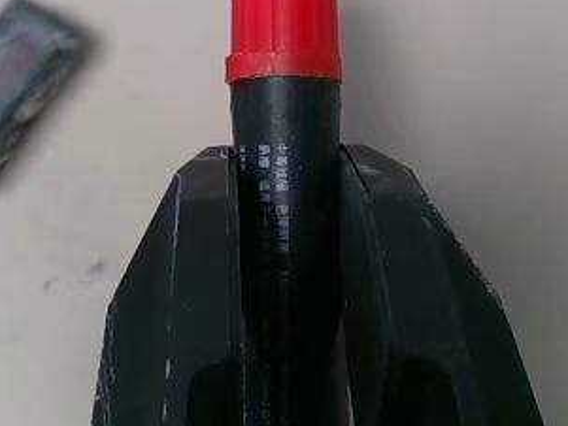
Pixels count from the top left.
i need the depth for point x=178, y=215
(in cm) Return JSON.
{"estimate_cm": 10}

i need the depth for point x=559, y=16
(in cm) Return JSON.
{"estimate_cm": 18}

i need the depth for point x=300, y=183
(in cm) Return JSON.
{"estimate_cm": 11}

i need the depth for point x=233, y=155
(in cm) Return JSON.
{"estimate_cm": 11}

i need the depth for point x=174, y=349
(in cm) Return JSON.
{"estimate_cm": 8}

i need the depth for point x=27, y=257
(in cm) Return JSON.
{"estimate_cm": 16}

